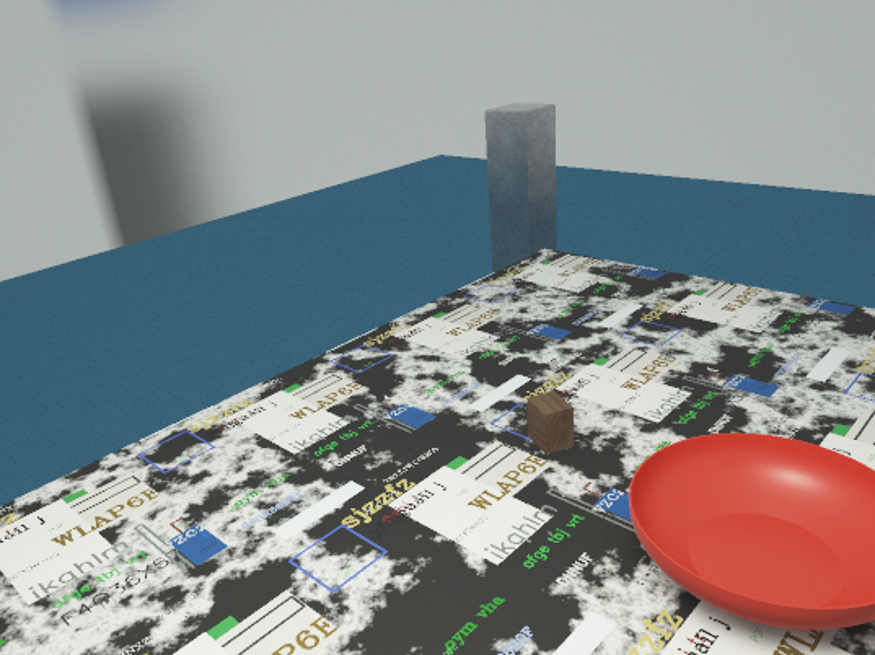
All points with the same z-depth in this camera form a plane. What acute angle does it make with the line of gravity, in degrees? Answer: around 24 degrees
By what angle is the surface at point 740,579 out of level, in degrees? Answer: around 0 degrees
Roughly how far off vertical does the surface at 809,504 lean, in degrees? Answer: around 60 degrees
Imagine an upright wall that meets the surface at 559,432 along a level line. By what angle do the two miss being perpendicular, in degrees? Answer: around 90 degrees
